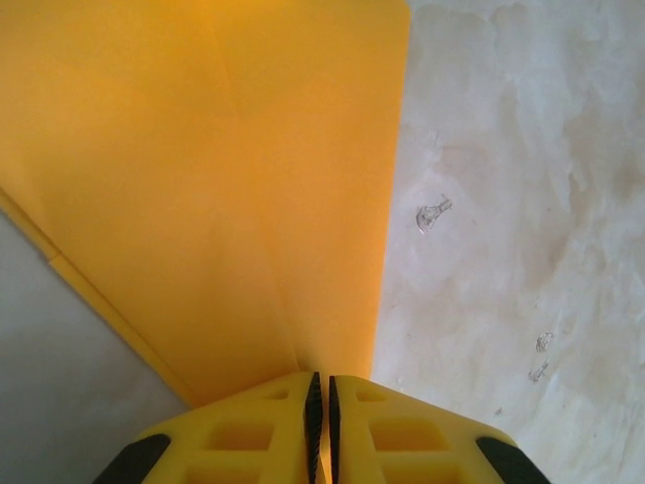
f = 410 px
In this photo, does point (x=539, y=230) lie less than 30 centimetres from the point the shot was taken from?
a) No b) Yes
b

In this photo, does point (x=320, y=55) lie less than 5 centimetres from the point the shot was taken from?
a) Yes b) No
b

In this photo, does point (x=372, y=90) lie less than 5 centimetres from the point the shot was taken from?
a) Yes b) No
b

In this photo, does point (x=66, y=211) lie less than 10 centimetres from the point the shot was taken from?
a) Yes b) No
a

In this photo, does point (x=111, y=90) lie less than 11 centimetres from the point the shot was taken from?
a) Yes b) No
a

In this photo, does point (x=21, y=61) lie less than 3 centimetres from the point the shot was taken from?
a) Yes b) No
b

